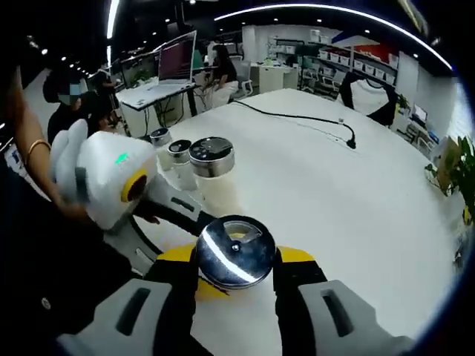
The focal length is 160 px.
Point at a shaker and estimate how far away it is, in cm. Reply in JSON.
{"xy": [211, 153], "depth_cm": 16.8}
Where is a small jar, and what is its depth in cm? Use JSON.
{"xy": [160, 137], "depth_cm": 28.6}
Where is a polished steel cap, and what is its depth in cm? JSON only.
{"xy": [236, 248], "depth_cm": 9.8}
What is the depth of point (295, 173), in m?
0.317
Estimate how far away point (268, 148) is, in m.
0.384
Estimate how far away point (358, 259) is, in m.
0.167
